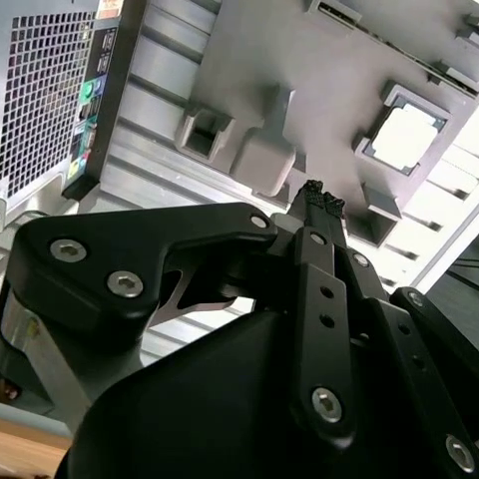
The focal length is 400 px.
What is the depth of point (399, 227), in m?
0.40
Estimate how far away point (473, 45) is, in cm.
29.3
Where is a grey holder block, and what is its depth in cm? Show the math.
Location: (203, 134)
Endpoints: (180, 123), (225, 143)
Size in the image = sqrt((225 - 180)^2 + (143 - 123)^2) = 49 px
Physical size: about 3.7 cm
Depth = focal length * physical size / size in the image = 400 * 3.7 / 49 = 30.2 cm
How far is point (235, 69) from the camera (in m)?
0.32
